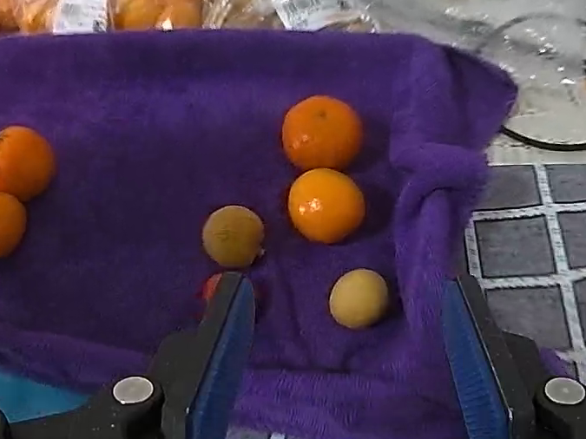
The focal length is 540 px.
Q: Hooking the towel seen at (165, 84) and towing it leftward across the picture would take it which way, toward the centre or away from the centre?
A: away from the centre
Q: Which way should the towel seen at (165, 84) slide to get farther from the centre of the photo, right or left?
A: left
